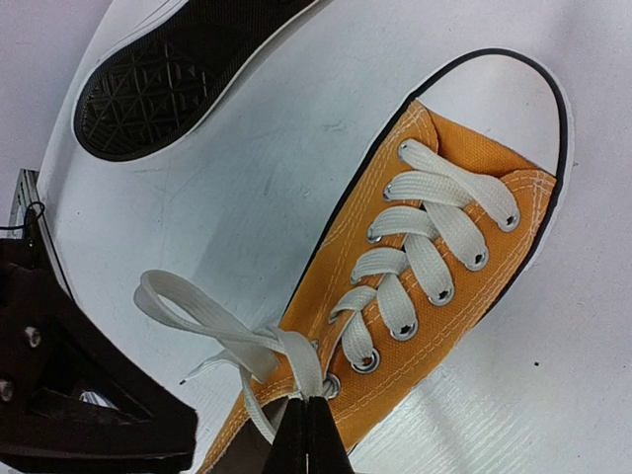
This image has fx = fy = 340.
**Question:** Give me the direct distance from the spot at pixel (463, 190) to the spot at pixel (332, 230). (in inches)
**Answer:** That's roughly 2.4 in.

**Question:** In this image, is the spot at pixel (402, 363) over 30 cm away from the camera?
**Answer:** no

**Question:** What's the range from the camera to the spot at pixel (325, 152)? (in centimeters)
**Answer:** Depth: 18.7 cm.

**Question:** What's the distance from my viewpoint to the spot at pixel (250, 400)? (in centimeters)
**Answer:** I'd say 11.1 cm.

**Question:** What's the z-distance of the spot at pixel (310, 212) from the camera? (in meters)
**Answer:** Roughly 0.190 m.

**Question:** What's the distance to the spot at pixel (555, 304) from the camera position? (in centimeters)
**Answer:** Roughly 12.4 cm.

